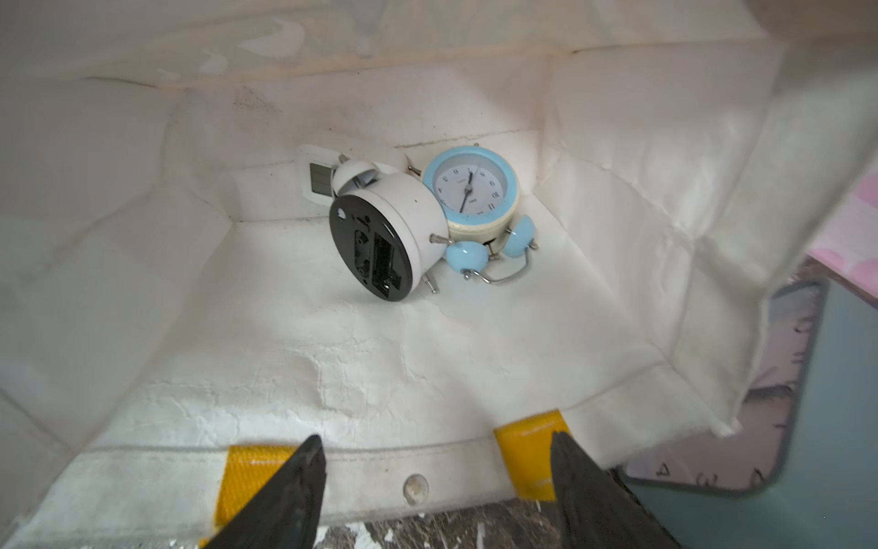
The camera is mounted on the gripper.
**Question:** how far forward must the claw go to be level with the white twin-bell alarm clock at (394, 223)
[centimeters]
**Answer:** About 12.5 cm

**Question:** Looking at the image, does the small white digital clock at (316, 179) sit to the right of the end effector?
**Answer:** Nope

**Question:** How much up or down, in tool terms, separates the jaws' aim from the small white digital clock at (316, 179)? [centimeters]
**Answer:** 4.3 cm up

**Question:** How far forward along the gripper's pointing direction does the blue twin-bell alarm clock at (469, 191) sit relative to the gripper's fingertips? [centimeters]
**Answer:** About 18.8 cm

**Question:** Estimate how much forward motion is left before the fingertips draw level with the small white digital clock at (316, 179). [centimeters]
**Answer:** About 18.1 cm

**Question:** Where is the blue twin-bell alarm clock at (469, 191) vertically relative to where my hand is pointing, in the wrist camera image? [centimeters]
**Answer:** 3.4 cm up

